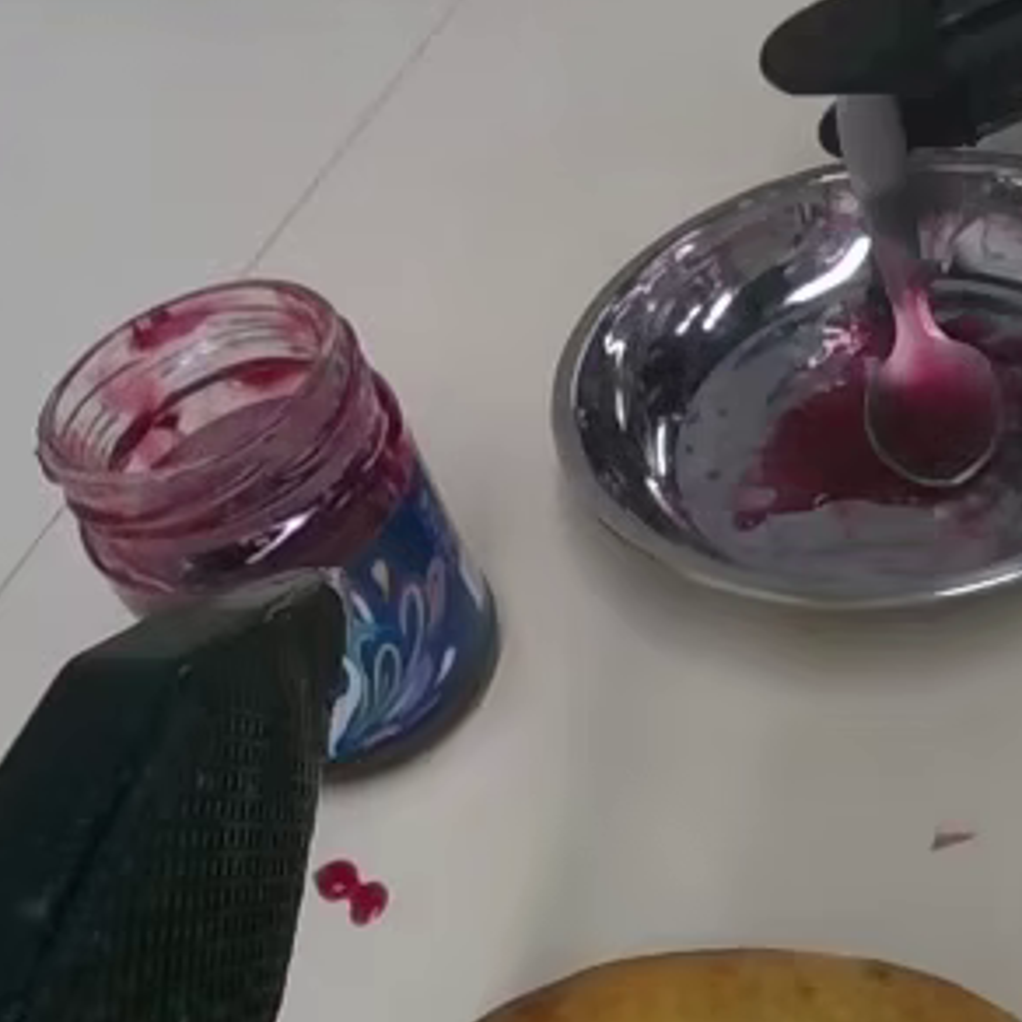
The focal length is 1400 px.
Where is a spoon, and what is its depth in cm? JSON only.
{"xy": [932, 397], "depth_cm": 29.4}
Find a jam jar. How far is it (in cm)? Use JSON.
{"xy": [316, 474], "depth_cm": 21.6}
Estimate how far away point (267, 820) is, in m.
0.086
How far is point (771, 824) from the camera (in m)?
0.234
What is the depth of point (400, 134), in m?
0.443
